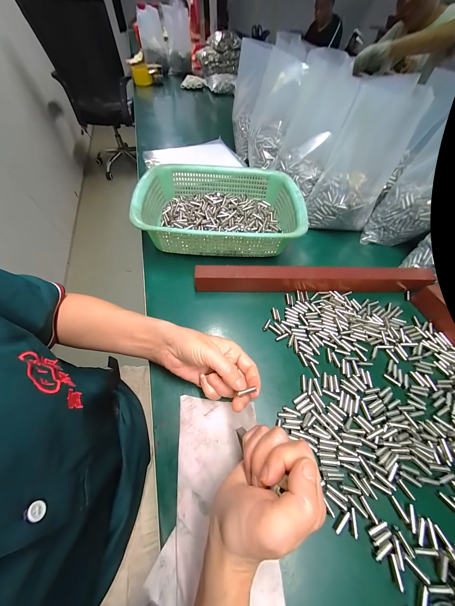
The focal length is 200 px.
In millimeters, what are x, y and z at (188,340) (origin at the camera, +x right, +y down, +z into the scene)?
(-44, 42, 223)

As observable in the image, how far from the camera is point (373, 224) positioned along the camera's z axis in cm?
41.8

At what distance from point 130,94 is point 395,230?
6.936 feet

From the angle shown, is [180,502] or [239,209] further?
[239,209]

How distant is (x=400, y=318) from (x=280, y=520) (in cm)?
33.8

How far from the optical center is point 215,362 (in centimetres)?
20.9

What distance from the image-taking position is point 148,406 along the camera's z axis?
1.271 feet

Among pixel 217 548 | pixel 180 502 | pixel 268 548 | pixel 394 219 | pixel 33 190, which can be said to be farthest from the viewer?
pixel 33 190

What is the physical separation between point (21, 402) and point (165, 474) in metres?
0.152

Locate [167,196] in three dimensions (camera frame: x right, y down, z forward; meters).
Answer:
(-0.135, -0.239, 0.448)

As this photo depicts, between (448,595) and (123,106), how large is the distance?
2.528 metres

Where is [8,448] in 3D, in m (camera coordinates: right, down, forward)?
(-0.133, 0.088, 0.121)

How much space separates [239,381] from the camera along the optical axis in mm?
210

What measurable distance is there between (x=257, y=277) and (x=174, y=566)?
318 millimetres

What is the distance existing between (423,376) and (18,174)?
1904 mm

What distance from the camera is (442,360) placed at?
284 millimetres

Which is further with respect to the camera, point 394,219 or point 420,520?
point 394,219

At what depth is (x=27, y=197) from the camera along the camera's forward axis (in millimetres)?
1220

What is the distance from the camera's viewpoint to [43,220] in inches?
52.67

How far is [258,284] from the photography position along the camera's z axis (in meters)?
0.328

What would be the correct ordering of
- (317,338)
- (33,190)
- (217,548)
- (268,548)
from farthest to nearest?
(33,190)
(317,338)
(217,548)
(268,548)

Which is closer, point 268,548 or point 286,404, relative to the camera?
point 268,548

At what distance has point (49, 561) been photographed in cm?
12.5
